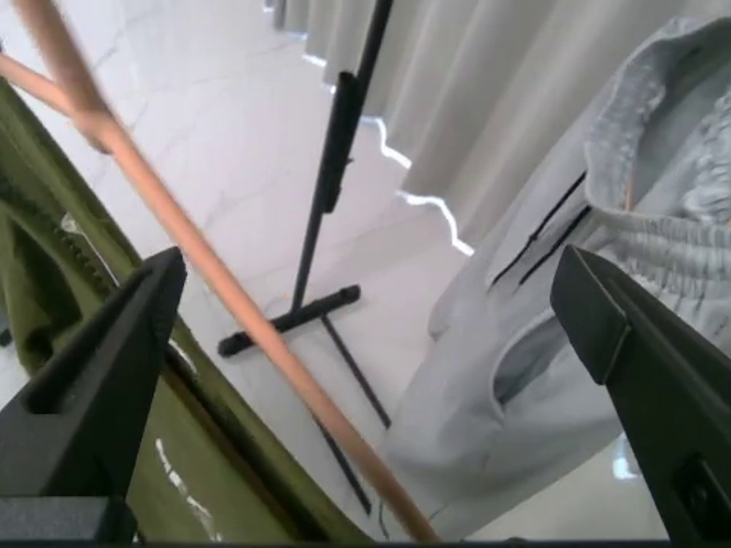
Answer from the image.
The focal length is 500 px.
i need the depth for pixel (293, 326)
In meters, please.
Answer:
1.279 m
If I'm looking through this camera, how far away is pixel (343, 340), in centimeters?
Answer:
130.1 cm
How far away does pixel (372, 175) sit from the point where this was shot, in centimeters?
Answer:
166.4 cm
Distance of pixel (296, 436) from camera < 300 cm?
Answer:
yes
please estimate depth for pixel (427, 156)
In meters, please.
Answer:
1.509 m
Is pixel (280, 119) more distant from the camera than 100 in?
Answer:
no
